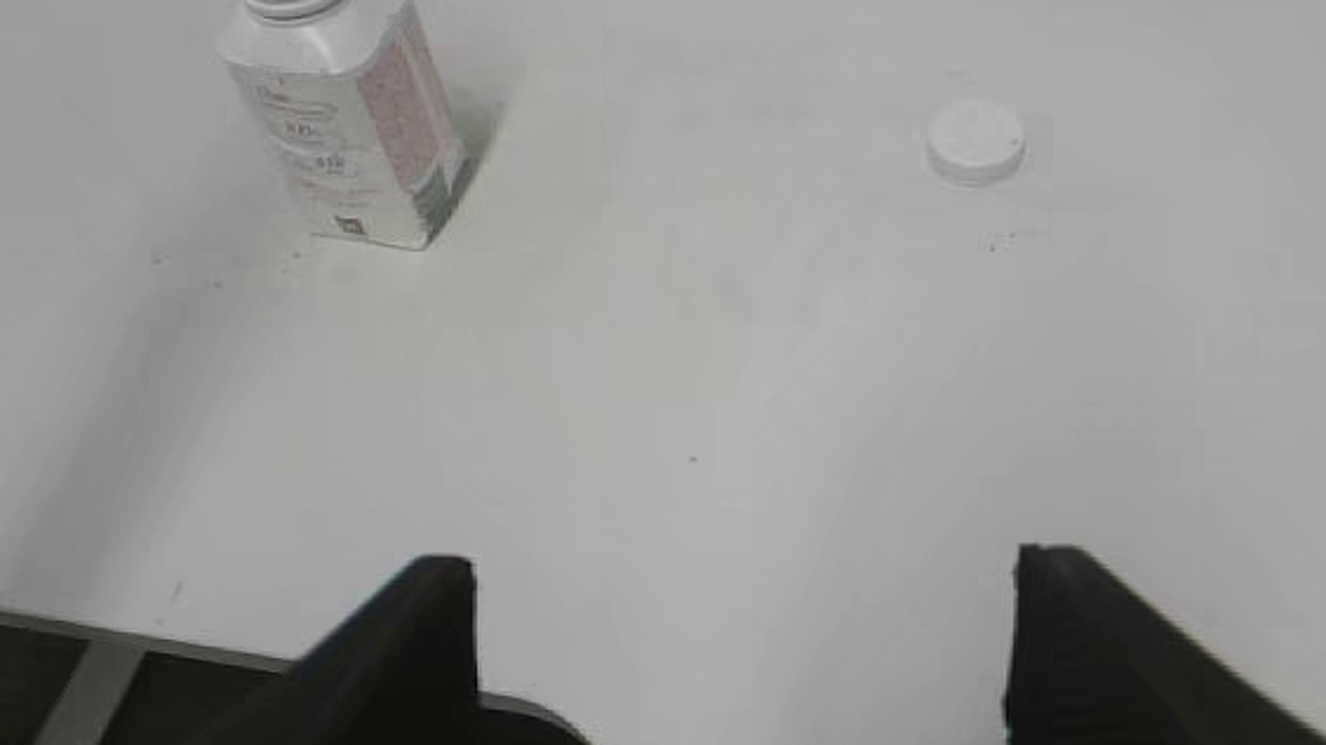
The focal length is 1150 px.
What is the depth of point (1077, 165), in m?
0.469
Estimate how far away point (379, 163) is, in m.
0.430
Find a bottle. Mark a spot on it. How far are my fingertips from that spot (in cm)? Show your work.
Where the fingertips would meet: at (746, 638), depth ≈ 12.1 cm
Bottle: at (320, 45), depth ≈ 39.2 cm
Ahead = object depth − fingertip depth = 39.2 − 12.1 = 27.1 cm
Right of the fingertips ≈ -14.6 cm
Down from the fingertips ≈ -14.4 cm
Total distance = √(ahead² + right² + down²) = √(27.1² + (-14.6)² + (-14.4)²) = 34.0 cm
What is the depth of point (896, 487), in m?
0.390
